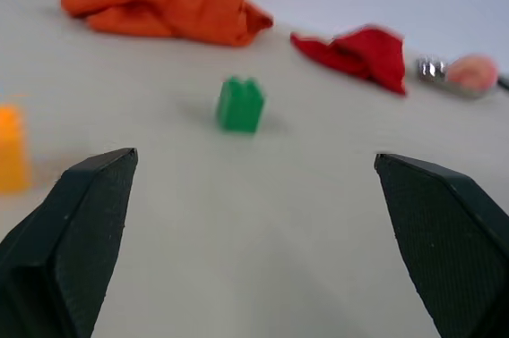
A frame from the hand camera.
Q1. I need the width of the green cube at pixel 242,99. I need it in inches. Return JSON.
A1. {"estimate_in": 1.6}

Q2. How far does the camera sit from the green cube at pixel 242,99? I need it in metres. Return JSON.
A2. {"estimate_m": 0.293}

